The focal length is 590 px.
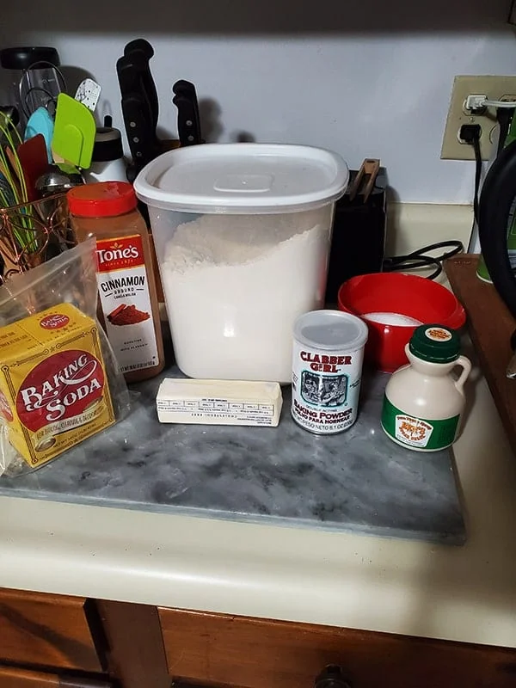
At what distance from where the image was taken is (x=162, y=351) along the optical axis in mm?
708

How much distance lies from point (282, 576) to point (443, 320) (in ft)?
1.21

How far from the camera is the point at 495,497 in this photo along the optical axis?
57 cm

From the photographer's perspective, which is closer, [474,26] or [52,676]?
[52,676]

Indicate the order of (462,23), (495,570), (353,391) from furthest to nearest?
(462,23), (353,391), (495,570)

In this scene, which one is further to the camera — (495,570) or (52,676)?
(52,676)

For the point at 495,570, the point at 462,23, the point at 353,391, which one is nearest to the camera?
the point at 495,570

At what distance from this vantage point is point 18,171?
2.19 ft

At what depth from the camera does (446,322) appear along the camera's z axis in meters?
0.69

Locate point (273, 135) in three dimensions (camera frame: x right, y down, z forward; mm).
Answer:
(24, -319, 902)

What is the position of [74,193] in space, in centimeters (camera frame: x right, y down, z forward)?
(-19, -15, 60)

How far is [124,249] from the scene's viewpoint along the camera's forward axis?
60 cm

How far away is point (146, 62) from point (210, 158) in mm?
146

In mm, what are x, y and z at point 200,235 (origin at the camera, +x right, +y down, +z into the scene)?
(-58, -110, 593)

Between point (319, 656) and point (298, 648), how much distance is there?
0.07 ft

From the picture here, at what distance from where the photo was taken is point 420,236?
94cm

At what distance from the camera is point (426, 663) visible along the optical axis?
0.53m

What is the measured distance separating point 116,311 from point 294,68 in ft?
1.53

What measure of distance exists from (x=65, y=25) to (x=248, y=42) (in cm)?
26

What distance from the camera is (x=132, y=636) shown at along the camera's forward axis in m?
0.59

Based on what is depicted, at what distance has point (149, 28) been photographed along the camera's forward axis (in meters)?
0.84

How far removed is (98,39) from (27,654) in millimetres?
801

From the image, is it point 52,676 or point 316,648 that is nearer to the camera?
point 316,648
